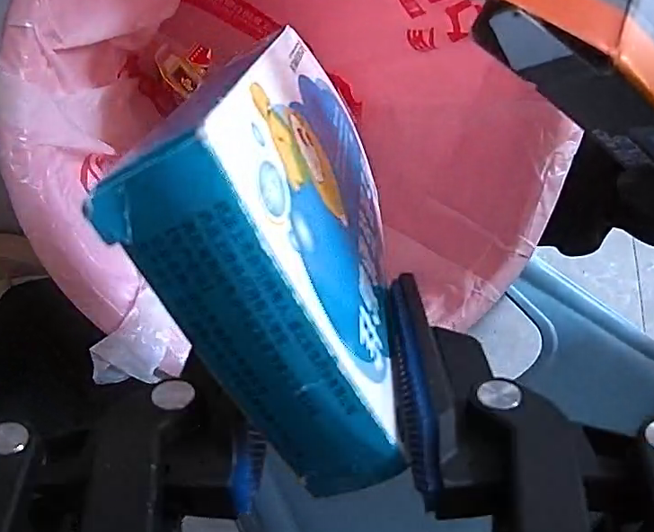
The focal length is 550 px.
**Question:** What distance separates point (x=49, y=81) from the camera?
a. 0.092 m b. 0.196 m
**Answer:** b

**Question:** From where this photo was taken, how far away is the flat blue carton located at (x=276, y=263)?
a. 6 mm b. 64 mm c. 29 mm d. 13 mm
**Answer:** b

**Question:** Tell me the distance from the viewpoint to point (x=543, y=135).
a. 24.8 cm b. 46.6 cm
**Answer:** a

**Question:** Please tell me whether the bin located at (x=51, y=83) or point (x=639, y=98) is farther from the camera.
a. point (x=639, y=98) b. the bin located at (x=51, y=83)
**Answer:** b

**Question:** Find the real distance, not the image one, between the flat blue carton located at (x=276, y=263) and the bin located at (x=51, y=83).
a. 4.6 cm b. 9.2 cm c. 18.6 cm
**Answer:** c

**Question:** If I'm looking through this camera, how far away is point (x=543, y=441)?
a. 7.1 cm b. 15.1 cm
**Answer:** a

